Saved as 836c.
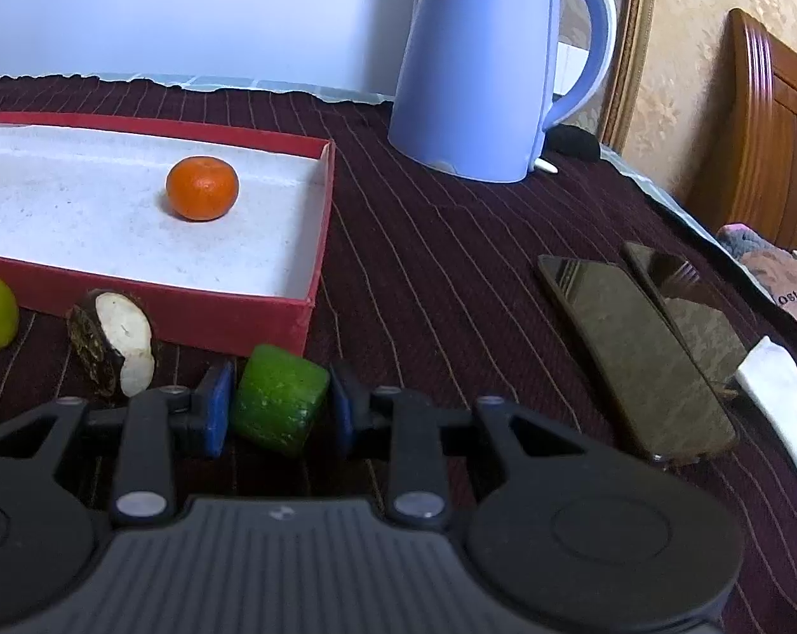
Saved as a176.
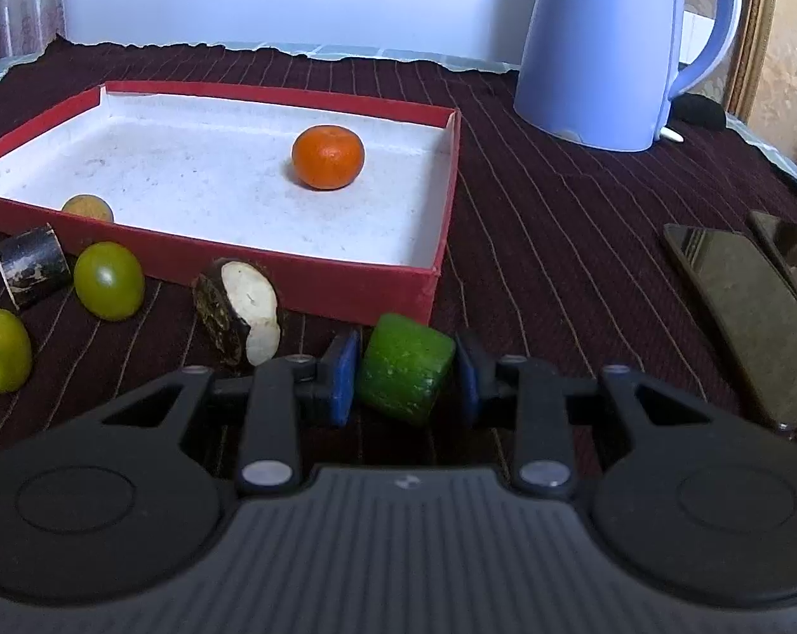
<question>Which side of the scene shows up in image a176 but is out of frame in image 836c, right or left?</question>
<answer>Left</answer>
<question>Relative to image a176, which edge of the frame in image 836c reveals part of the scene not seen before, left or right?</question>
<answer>Right</answer>
